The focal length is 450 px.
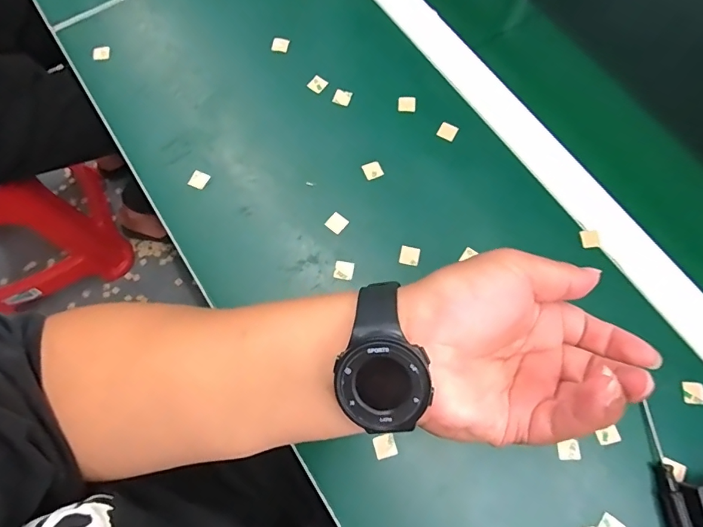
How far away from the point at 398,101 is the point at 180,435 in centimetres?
34.1

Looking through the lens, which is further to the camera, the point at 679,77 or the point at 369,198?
the point at 679,77

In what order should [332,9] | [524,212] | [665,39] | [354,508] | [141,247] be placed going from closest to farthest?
1. [354,508]
2. [524,212]
3. [332,9]
4. [665,39]
5. [141,247]

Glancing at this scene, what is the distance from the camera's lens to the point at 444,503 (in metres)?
0.32

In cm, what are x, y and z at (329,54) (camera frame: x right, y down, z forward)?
(-2.3, -21.1, 45.2)

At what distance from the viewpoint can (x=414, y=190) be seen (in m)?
0.40

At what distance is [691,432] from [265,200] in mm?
379

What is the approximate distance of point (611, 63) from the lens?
3.024ft

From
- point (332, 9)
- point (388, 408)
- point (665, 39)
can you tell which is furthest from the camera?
point (665, 39)

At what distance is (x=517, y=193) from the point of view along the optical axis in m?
0.40

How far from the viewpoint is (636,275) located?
1.238 feet

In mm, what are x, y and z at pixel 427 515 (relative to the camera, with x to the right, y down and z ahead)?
(54, 180, 319)

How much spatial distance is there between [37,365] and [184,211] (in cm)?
18.4

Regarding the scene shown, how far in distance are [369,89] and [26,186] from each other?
71.7 centimetres

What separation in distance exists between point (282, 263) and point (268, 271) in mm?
13

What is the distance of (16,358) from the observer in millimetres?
226

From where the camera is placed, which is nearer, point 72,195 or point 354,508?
point 354,508

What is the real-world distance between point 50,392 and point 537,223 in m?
0.37

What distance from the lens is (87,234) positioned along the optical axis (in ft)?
3.31

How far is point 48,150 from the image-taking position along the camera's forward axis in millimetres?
690

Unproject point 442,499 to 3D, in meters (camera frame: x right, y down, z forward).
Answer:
(0.066, 0.170, 0.323)

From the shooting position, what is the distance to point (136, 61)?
1.464ft

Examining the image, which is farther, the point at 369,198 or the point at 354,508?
the point at 369,198
